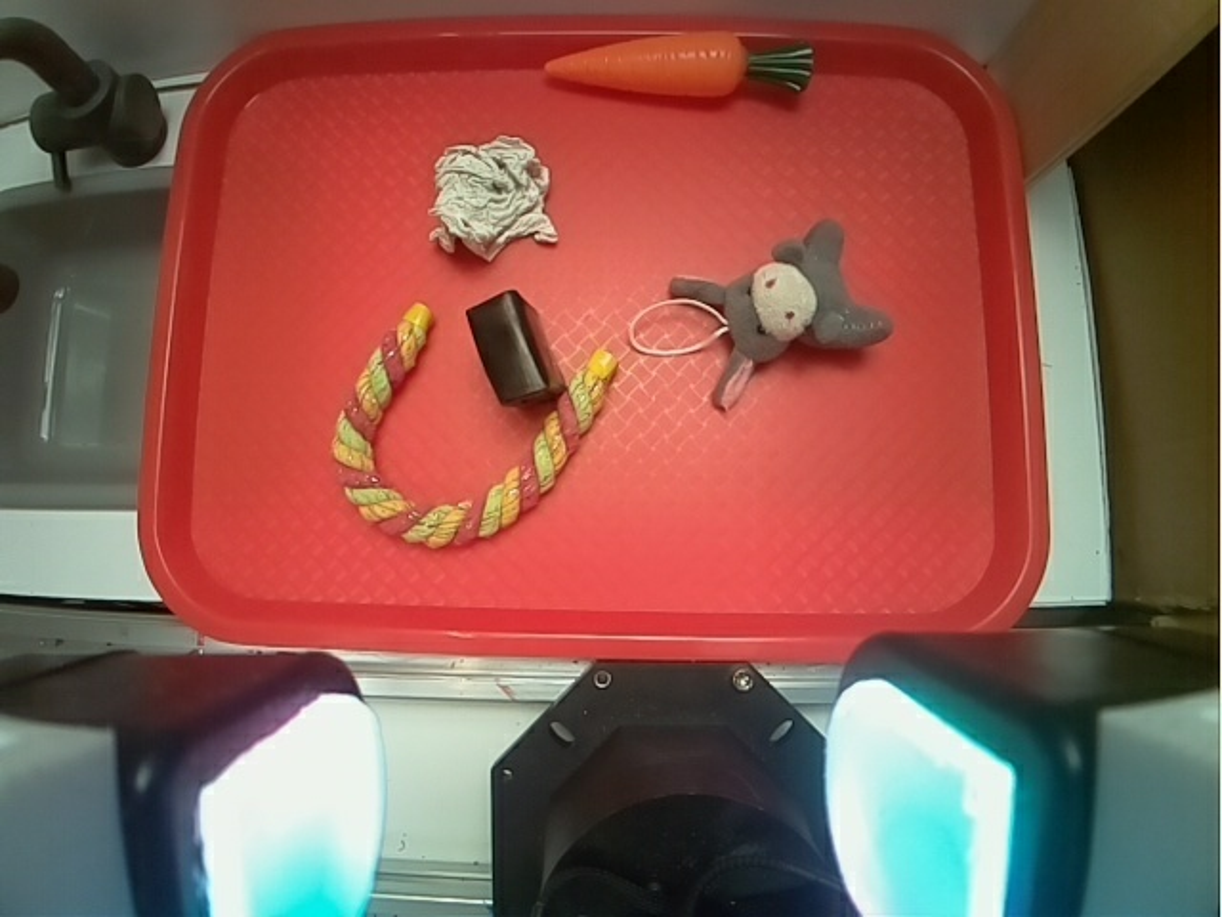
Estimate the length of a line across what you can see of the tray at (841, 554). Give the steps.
True span ≈ 40.9 cm
Opposite edges: (157, 328), (1035, 348)
Span in pixels = √((1035 - 157)² + (348 - 328)²) = 878 px
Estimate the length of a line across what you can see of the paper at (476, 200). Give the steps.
True span ≈ 5.4 cm
Opposite edges: (432, 206), (547, 191)
Span in pixels = √((547 - 432)² + (206 - 191)²) = 116 px
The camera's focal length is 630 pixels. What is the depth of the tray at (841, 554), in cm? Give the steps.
Depth = focal length · true span / span in pixels = 630 · 40.9 / 878 = 29.3 cm
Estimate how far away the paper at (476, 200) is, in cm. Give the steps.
Depth = focal length · true span / span in pixels = 630 · 5.4 / 116 = 29.3 cm
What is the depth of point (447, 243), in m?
0.282
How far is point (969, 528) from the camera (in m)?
0.283
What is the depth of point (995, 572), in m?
0.279
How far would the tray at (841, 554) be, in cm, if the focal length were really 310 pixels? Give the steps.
Depth = focal length · true span / span in pixels = 310 · 40.9 / 878 = 14.4 cm
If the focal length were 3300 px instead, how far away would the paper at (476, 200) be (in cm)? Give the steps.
Depth = focal length · true span / span in pixels = 3300 · 5.4 / 116 = 153.6 cm
